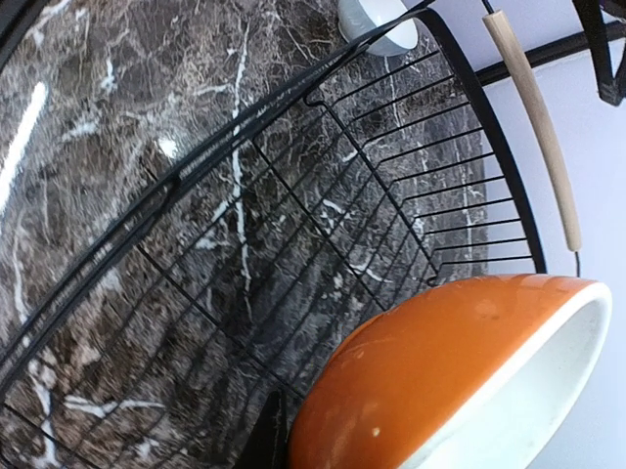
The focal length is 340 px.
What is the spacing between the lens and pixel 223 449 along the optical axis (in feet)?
0.732

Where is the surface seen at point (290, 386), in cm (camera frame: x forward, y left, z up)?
(26.9, 1.1, -13.1)

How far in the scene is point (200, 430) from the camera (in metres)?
0.215

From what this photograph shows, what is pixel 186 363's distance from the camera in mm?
219

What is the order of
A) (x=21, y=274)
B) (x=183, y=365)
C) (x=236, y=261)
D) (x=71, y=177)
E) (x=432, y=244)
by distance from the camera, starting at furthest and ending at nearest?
(x=432, y=244) > (x=236, y=261) > (x=183, y=365) > (x=71, y=177) > (x=21, y=274)

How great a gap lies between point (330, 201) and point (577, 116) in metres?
0.560

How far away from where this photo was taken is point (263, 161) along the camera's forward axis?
0.925 feet

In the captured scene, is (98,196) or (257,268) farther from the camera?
(257,268)

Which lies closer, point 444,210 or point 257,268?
point 257,268

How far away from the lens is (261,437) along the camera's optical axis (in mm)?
67

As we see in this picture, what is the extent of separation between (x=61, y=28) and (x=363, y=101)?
0.329 m

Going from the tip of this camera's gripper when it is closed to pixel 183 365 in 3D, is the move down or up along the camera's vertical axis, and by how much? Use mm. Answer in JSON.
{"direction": "down", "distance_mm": 42}

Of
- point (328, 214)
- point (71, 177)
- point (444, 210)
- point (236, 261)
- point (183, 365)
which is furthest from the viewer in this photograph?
point (444, 210)

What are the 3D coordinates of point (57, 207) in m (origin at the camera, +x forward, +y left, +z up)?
(0.177, 0.160, 0.018)

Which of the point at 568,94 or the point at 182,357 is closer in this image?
the point at 182,357

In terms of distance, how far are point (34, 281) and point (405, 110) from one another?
463 mm

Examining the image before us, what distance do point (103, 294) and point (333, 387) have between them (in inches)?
7.30

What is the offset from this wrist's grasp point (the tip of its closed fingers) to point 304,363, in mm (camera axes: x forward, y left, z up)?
(188, 0, -62)

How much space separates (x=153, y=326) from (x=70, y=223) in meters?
0.090

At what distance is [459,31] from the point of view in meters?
0.560

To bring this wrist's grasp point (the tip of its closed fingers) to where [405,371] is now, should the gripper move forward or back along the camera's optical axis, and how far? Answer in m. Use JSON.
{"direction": "back", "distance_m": 0.040}

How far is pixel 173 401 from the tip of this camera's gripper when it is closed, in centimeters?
16.3

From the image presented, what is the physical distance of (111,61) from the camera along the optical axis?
20.5 cm

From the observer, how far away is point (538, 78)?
54.8 cm

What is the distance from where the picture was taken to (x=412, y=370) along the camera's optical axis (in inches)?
2.06

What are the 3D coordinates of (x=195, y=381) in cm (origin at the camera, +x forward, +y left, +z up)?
(22.1, 8.0, -10.7)

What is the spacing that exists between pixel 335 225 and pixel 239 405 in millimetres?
185
